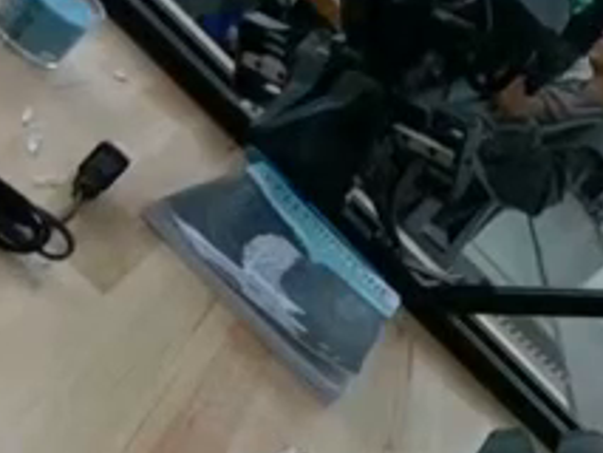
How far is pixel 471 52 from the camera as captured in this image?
599mm

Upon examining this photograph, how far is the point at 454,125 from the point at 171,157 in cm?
18.5

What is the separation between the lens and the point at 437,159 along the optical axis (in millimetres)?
591

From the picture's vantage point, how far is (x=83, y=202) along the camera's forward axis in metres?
0.494

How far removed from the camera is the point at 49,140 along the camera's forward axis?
0.516 meters

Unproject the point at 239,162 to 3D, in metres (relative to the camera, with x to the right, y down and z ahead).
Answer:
(-0.043, -0.046, 0.710)

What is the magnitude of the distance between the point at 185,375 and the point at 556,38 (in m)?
0.328

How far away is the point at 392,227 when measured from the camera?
77.1cm

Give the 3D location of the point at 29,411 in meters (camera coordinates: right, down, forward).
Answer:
(-0.096, 0.068, 0.346)

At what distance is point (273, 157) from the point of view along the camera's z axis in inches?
28.85

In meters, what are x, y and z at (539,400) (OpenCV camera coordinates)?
(0.212, 0.155, 0.788)

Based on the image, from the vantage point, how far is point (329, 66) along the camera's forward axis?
61.7cm

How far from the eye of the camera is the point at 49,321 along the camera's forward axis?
0.396 m

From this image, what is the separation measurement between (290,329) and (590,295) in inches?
12.52

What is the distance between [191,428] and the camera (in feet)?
1.347
